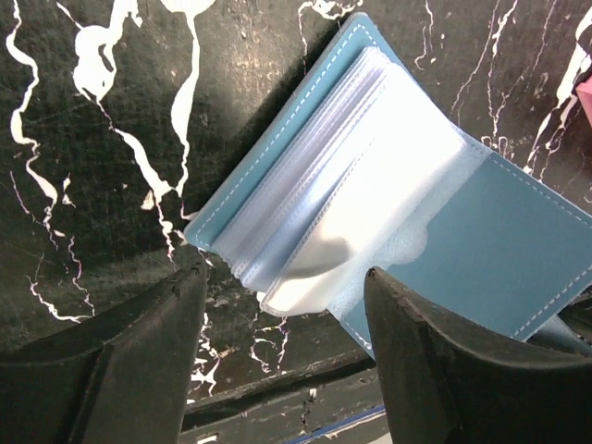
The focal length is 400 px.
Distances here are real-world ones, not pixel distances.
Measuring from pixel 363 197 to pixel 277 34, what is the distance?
66 millimetres

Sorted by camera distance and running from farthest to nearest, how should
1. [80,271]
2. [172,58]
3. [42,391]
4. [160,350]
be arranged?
[80,271] → [172,58] → [160,350] → [42,391]

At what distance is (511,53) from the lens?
0.586 feet

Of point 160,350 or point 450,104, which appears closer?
point 160,350

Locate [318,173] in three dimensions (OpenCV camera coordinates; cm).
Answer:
(0.8, -1.7, 14.4)

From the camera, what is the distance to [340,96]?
0.461ft

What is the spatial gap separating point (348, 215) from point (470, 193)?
0.057m

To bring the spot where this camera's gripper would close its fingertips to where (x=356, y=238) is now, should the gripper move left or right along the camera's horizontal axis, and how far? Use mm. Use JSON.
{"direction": "right", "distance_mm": 30}

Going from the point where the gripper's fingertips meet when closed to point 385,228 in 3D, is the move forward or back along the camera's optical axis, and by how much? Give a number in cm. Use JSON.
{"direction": "forward", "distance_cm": 2.2}

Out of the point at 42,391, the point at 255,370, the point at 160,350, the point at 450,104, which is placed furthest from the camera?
the point at 255,370

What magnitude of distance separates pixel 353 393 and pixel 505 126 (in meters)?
0.221

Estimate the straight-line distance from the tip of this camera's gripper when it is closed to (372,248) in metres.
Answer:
0.047

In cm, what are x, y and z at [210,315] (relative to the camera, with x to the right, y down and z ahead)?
(-4.1, 4.5, 19.2)

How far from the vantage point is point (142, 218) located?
0.148 m

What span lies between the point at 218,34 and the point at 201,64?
10mm

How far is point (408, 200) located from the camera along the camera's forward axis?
0.554 feet

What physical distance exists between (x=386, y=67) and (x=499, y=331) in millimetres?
109

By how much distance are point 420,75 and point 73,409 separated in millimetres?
161

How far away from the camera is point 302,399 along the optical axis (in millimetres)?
284

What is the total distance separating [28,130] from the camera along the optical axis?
0.380 ft

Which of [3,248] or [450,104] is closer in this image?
[3,248]

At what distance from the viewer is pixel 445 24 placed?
0.156 metres

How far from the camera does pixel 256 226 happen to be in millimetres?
152

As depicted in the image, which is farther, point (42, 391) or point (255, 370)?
point (255, 370)

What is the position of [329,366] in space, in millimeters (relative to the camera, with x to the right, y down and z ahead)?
(23, 100, 275)

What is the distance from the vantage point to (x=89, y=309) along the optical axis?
161 millimetres

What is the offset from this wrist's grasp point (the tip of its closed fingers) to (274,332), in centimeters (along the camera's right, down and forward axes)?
(-0.7, 4.2, 7.1)
